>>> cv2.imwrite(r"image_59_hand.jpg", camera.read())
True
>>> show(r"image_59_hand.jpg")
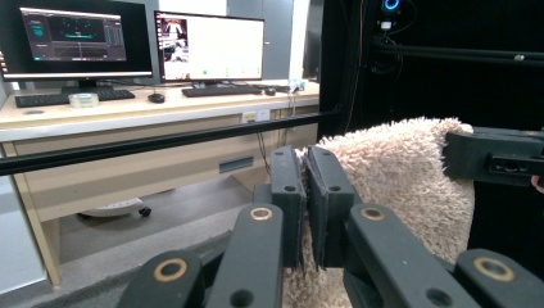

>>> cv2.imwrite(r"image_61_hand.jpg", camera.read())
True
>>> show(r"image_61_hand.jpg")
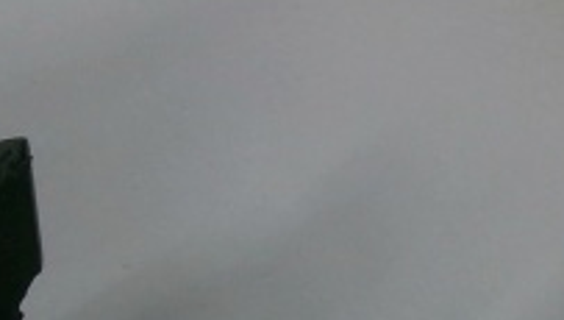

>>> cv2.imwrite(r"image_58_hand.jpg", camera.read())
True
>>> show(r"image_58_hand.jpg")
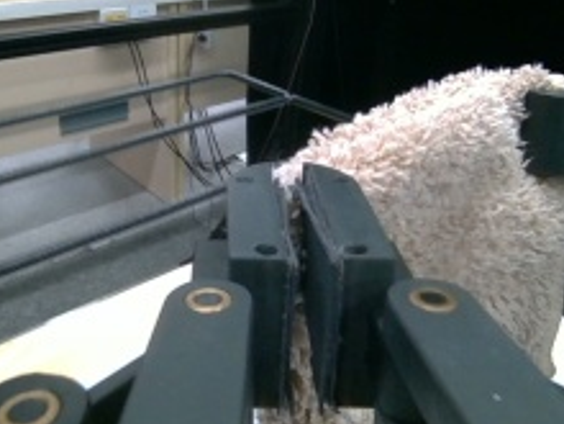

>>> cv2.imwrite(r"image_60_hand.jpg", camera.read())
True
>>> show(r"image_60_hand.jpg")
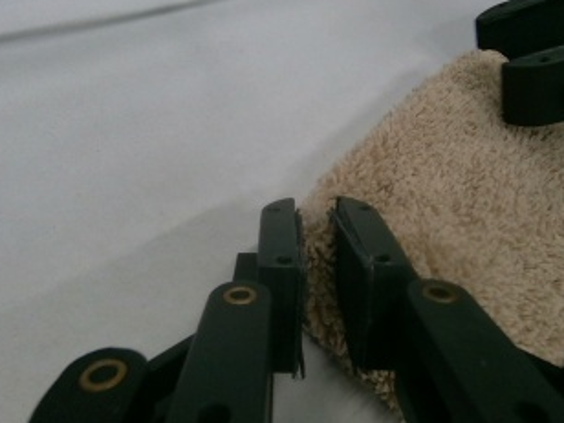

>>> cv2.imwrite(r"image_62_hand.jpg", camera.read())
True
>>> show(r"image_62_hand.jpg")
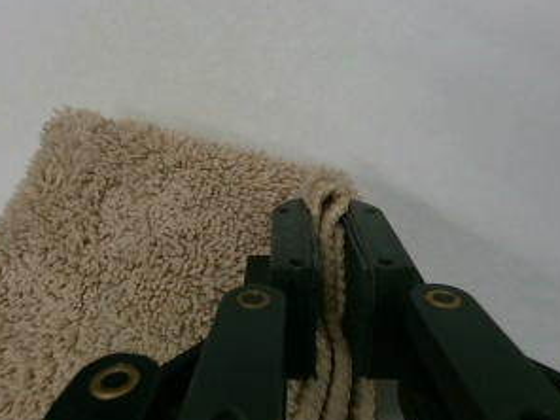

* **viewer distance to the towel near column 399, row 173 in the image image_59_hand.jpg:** 15 centimeters.
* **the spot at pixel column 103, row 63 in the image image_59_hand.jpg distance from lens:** 135 centimeters.
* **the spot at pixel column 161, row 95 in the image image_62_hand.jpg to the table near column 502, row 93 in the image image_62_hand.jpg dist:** 12 centimeters.
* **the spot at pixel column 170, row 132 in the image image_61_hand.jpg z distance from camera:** 15 centimeters.
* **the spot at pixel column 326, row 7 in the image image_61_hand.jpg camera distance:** 19 centimeters.
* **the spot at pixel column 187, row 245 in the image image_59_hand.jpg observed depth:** 145 centimeters.
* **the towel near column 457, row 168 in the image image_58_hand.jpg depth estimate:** 16 centimeters.
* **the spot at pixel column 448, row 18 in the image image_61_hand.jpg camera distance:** 19 centimeters.
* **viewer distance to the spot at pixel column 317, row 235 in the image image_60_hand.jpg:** 10 centimeters.
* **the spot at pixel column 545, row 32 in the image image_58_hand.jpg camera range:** 117 centimeters.
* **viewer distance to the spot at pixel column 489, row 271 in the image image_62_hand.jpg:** 11 centimeters.
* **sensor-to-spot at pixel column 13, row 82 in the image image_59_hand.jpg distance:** 122 centimeters.
